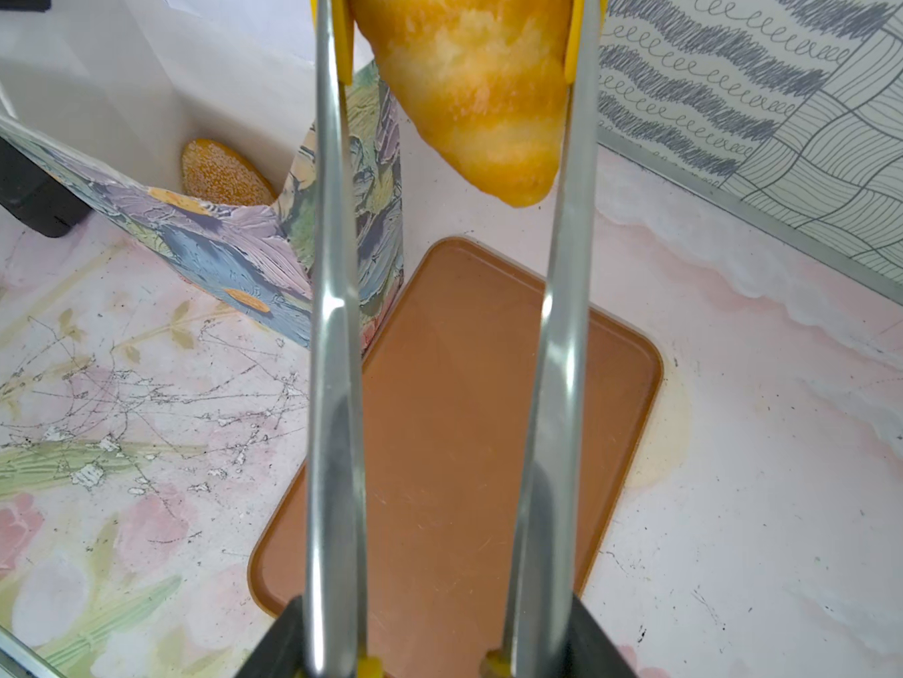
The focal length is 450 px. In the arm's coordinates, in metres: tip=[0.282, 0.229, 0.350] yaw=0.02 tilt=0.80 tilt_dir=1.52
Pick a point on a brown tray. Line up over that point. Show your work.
Brown tray: pixel (448, 371)
Going straight down, the gripper lands at: (404, 548)
Gap right in the image ~ 0.040 m
Gap up in the image ~ 0.155 m
Image right, in the arm's axes = (cos(yaw), sin(yaw)) = (cos(0.02), sin(0.02)) = (1.000, 0.020)
Image up, in the arm's axes = (-sin(yaw), cos(yaw)) = (-0.020, 1.000)
Move = gap right * image right + gap up * image up = 0.040 * (1.000, 0.020) + 0.155 * (-0.020, 1.000) = (0.037, 0.156) m
Target = tip + move = (0.282, 0.229) + (0.037, 0.156) = (0.319, 0.385) m
Length of the move = sqrt(0.037**2 + 0.156**2) = 0.160 m
Lined up already (within 0.02 m)? 0.160 >= 0.02, so no
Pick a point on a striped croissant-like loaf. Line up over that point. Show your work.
Striped croissant-like loaf: pixel (465, 30)
Going straight down, the gripper lands at: (404, 548)
Gap right in the image ~ 0.005 m
Gap up in the image ~ 0.112 m
Image right, in the arm's axes = (cos(yaw), sin(yaw)) = (cos(0.02), sin(0.02)) = (1.000, 0.020)
Image up, in the arm's axes = (-sin(yaw), cos(yaw)) = (-0.020, 1.000)
Move = gap right * image right + gap up * image up = 0.005 * (1.000, 0.020) + 0.112 * (-0.020, 1.000) = (0.003, 0.112) m
Target = tip + move = (0.282, 0.229) + (0.003, 0.112) = (0.285, 0.341) m
Length of the move = sqrt(0.003**2 + 0.112**2) = 0.112 m
Lined up already (within 0.02 m)? 0.112 >= 0.02, so no
